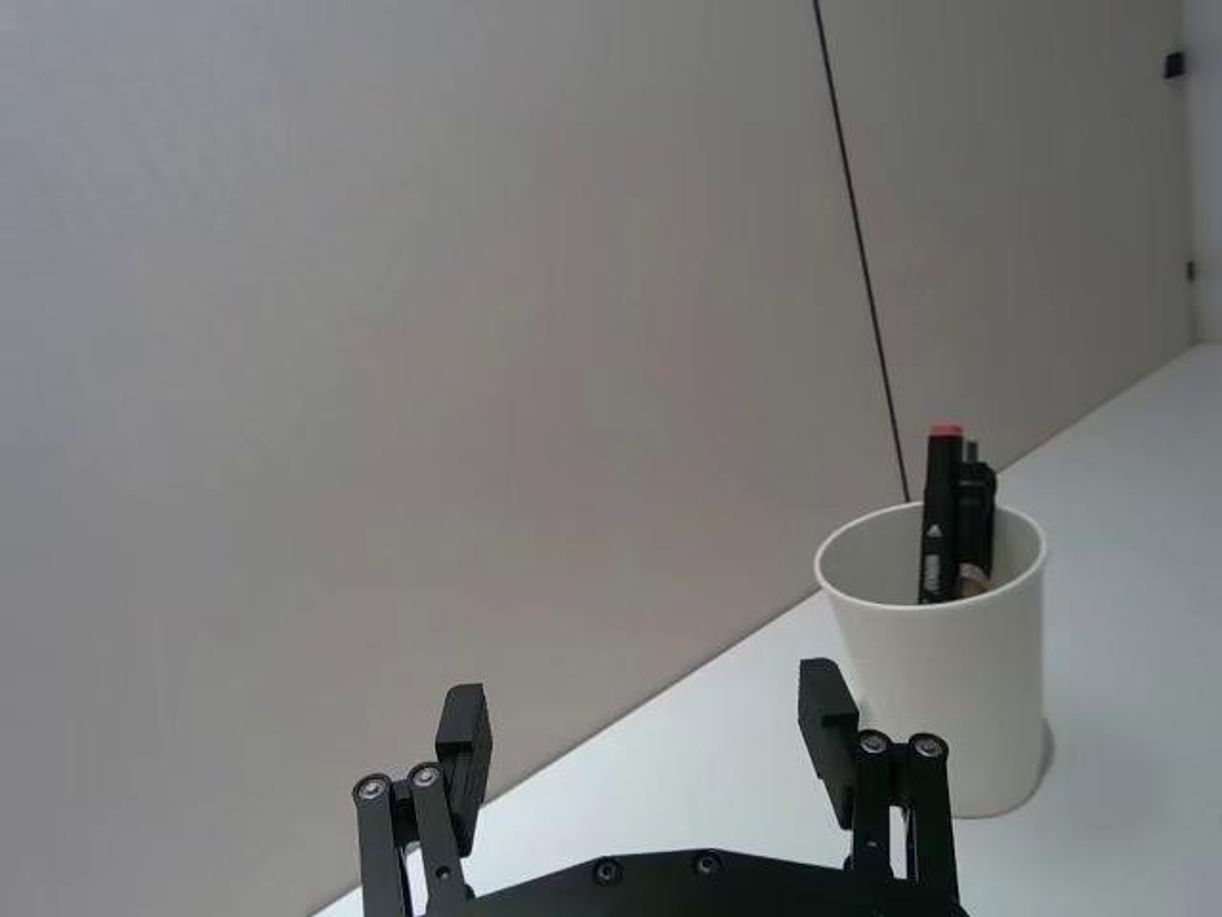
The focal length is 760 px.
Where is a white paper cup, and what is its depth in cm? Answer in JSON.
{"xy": [951, 669], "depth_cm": 27.6}
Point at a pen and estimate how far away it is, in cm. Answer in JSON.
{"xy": [940, 516], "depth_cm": 32.0}
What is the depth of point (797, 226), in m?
0.453
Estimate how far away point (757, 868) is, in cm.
11.9
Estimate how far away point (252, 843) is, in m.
0.338
